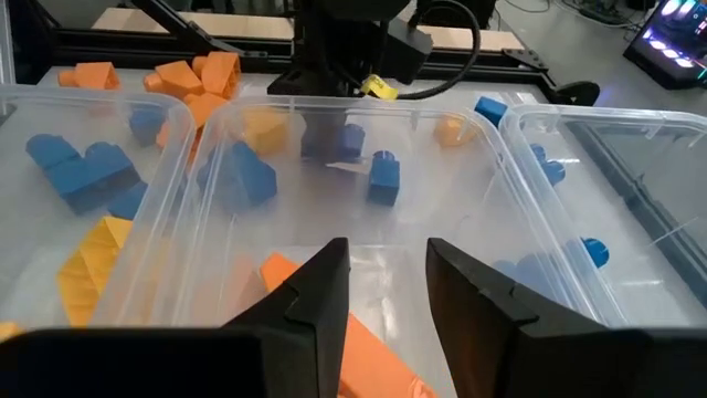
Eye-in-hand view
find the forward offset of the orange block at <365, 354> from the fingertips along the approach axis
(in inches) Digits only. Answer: 3.9
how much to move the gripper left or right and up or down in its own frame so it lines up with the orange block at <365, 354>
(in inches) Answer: 0.1 left, 5.2 down
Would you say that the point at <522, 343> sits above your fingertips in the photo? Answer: no
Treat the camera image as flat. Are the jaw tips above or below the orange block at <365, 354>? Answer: above
